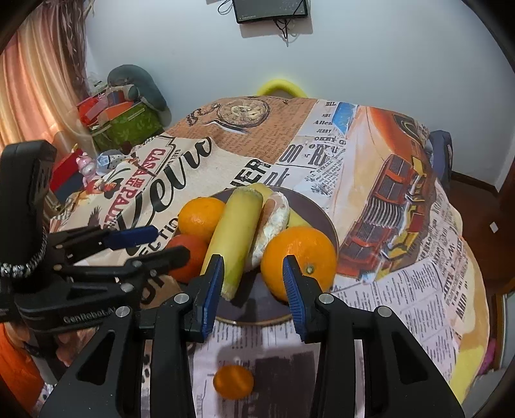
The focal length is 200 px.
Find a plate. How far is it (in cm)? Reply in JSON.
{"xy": [253, 305], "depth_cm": 17.8}
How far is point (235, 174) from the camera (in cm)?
34.2
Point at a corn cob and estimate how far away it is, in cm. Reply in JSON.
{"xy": [231, 241], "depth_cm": 17.5}
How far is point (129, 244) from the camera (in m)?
0.166
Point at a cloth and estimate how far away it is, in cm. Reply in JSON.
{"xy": [360, 161], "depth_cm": 29.2}
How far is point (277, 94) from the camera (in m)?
1.064
